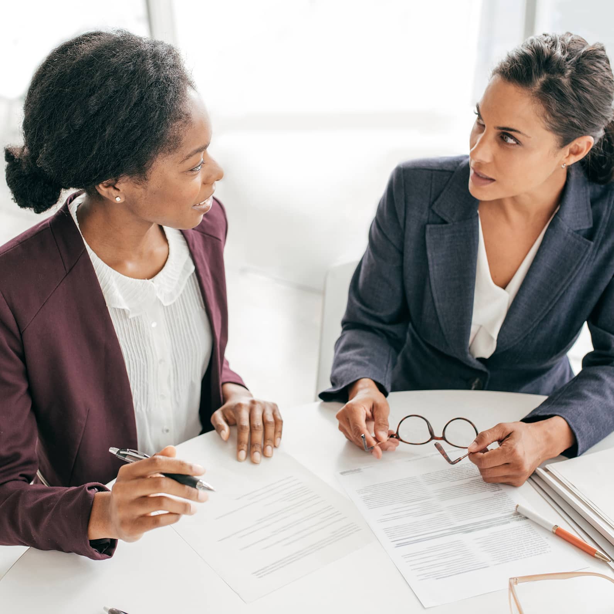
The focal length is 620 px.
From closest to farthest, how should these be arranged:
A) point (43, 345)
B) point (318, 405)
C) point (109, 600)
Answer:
point (109, 600) → point (43, 345) → point (318, 405)

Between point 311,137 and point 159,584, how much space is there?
257 centimetres

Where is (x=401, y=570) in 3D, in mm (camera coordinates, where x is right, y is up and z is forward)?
(125, -347, 815)

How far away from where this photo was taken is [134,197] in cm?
109

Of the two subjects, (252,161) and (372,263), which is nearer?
(372,263)

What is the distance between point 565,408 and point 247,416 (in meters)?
0.57

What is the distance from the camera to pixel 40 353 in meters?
1.02

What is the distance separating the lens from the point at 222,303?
1.35 m

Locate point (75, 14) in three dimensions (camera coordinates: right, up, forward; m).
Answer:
(-1.27, 1.61, 3.39)

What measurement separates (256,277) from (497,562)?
2.72 m

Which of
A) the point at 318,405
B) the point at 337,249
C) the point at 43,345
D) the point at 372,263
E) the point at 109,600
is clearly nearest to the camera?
the point at 109,600

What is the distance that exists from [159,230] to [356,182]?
1.68 meters

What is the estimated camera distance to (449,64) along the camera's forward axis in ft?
8.38

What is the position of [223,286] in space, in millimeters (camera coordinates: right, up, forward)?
(-183, 45, 1348)

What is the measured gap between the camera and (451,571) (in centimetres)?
81

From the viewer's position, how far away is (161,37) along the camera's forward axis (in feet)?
11.3

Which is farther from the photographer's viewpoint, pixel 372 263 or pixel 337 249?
pixel 337 249

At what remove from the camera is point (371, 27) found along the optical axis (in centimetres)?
272

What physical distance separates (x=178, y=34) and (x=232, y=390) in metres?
2.86

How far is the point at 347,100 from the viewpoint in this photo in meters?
2.96

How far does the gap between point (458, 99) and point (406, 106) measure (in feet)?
0.93

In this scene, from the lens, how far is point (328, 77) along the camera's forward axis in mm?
2957

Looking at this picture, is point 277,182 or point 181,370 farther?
point 277,182
